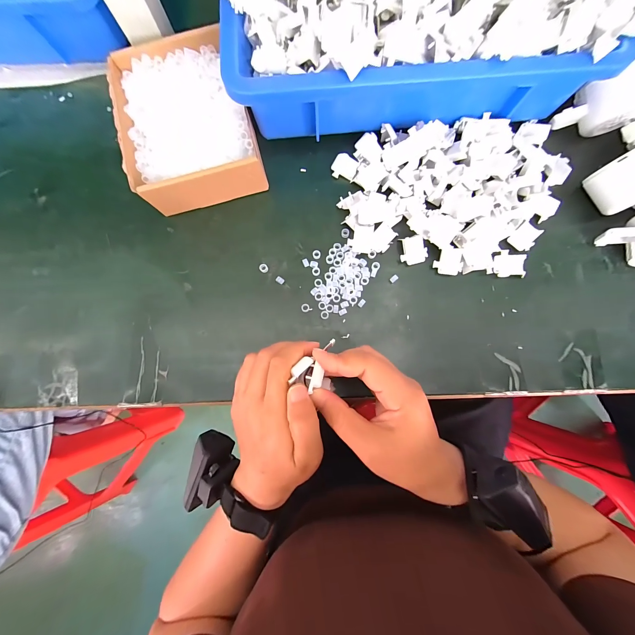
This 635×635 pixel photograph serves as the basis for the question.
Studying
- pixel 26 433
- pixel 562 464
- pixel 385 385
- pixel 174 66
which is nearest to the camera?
pixel 385 385

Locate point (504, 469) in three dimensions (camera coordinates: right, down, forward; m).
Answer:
(0.133, 0.108, 0.191)

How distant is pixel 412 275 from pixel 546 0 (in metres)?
0.248

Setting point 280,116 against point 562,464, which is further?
point 562,464

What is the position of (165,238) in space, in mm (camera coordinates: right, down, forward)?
(-181, -94, 321)

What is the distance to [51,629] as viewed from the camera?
3.028 ft

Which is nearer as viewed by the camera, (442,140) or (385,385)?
(385,385)

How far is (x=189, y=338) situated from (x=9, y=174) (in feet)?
1.050

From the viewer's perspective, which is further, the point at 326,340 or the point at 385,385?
the point at 326,340

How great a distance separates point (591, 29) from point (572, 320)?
256mm

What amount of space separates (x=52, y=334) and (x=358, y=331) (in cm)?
34.9

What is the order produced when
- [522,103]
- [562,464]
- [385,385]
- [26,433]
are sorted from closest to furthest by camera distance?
[385,385], [522,103], [26,433], [562,464]

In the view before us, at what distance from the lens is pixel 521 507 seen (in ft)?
0.614

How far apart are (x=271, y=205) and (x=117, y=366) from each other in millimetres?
250

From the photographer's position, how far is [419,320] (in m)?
0.297

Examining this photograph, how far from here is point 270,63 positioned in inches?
9.99

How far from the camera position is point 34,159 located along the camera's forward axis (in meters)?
0.340

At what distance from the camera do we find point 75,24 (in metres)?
0.299

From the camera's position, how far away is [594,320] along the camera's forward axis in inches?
11.36

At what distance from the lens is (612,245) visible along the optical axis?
29.8 cm

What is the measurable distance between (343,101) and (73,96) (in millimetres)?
352

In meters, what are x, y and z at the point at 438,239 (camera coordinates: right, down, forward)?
(0.132, -0.085, 0.294)

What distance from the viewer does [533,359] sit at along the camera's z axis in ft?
0.939
